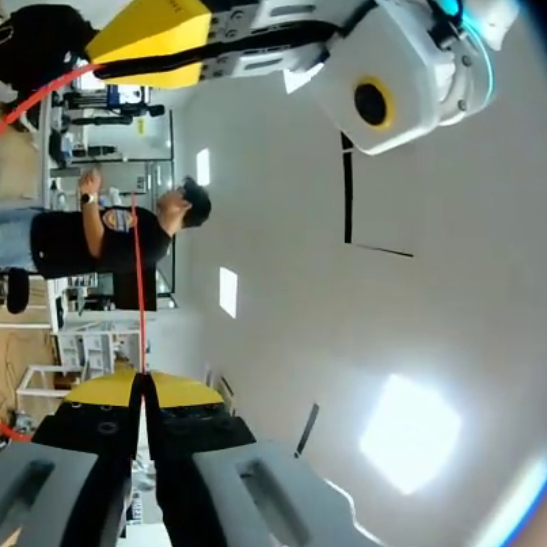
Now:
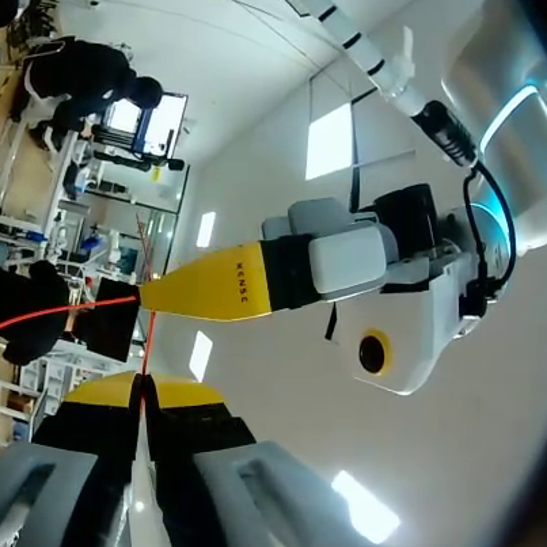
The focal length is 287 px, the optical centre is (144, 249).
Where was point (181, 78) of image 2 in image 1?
hidden
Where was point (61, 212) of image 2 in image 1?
[55, 180]
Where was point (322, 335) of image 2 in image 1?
[341, 240]
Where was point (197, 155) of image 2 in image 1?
[176, 97]
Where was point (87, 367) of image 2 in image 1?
[122, 330]
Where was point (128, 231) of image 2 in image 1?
[128, 189]
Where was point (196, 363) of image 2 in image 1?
[225, 300]
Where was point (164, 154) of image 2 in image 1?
[141, 100]
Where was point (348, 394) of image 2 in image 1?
[380, 294]
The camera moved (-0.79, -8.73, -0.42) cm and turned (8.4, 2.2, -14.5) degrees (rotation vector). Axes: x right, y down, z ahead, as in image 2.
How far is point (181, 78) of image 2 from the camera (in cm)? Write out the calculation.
Match in image 1: hidden, so can't triangulate
Estimated depth ≈ 292.9 cm
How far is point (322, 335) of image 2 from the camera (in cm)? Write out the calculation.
Match in image 1: (341, 240)
Lens distortion: too large to triangulate
Estimated depth ≈ 160.4 cm
